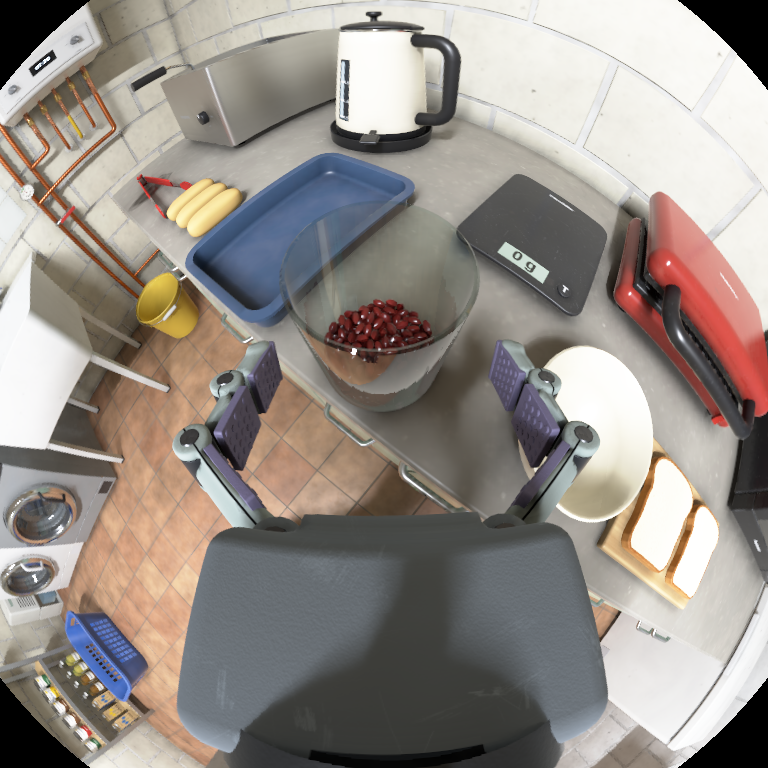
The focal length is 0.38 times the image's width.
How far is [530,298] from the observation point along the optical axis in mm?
284

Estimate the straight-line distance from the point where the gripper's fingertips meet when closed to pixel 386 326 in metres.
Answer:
0.122

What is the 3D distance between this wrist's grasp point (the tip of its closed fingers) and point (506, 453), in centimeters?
16.4

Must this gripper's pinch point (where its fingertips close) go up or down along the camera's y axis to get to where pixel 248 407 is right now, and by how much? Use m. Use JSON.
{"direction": "down", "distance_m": 0.022}

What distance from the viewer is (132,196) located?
0.378 metres

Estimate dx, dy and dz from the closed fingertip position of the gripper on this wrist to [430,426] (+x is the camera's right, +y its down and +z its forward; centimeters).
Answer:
(3.9, 4.9, 10.6)

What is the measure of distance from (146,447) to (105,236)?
1071 millimetres

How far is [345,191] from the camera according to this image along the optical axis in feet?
1.077

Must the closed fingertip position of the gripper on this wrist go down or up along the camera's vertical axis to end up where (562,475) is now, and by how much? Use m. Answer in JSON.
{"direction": "down", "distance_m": 0.041}

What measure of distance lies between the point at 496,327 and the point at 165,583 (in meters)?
1.697

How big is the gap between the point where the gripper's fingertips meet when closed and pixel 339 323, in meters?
0.122

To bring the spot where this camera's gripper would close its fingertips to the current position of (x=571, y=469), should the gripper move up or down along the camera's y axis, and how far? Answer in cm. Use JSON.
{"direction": "down", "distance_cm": 4.1}

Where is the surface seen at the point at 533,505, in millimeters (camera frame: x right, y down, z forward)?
(42, 34, 69)

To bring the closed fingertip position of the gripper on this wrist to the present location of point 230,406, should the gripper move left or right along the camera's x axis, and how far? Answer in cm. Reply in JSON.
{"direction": "left", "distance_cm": 5.6}

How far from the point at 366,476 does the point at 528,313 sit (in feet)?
3.100

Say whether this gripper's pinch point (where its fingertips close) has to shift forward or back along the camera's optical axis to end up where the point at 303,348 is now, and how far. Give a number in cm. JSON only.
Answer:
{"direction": "forward", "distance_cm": 12.6}

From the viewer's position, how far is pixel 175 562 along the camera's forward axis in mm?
944

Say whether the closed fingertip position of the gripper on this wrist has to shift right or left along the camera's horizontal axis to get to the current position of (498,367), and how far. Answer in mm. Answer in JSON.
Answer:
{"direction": "right", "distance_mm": 54}

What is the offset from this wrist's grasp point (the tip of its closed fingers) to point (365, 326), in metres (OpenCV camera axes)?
(-0.017, -0.037, 0.108)

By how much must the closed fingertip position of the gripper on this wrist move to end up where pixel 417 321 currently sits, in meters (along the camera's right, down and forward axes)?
(0.028, -0.041, 0.109)
